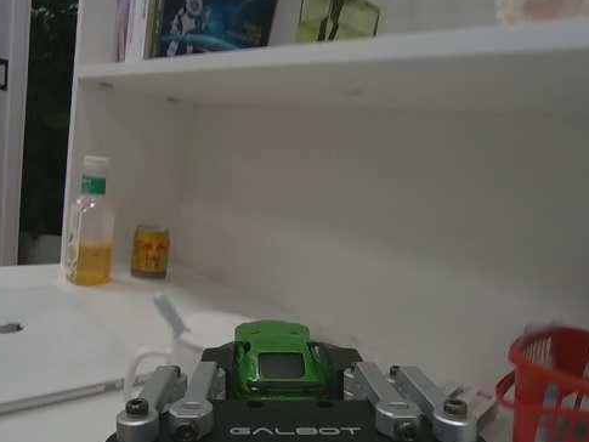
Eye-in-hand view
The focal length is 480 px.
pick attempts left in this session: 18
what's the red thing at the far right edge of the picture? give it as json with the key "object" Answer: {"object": "basket"}
how far away is the spot at pixel 411,77 from the camera in this shot Answer: 0.442 meters
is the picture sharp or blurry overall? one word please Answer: blurry
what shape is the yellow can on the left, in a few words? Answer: a short cylinder
Find out if the green toy car at 278,361 is farther than 0.4 meters from the camera
Yes or no? Answer: no
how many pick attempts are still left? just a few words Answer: 18 pick attempts
